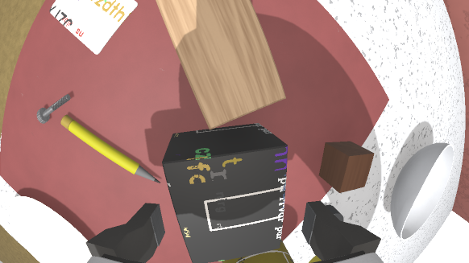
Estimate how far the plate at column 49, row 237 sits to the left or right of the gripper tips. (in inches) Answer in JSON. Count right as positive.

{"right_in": -10.0}

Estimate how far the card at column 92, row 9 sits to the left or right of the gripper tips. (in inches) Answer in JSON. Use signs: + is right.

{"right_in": -4.7}

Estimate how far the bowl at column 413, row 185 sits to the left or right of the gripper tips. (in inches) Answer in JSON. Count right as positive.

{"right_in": 9.7}

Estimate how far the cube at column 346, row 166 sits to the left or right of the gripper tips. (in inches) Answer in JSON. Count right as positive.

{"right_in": 4.0}

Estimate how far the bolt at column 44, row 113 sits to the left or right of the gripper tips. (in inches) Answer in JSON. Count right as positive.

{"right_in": -6.7}

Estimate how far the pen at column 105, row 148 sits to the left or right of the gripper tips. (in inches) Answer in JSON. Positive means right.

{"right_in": -4.2}

